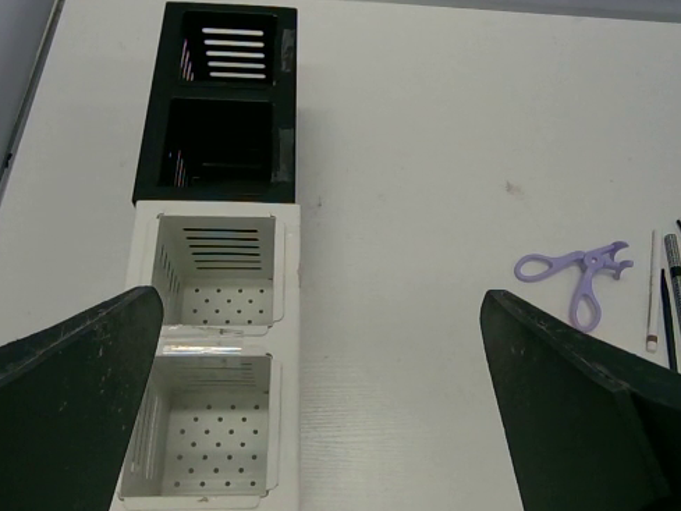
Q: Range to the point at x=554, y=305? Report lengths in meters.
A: 0.482 meters
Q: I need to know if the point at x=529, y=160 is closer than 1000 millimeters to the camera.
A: Yep
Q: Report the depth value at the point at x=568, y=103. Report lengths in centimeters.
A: 58.8 centimeters
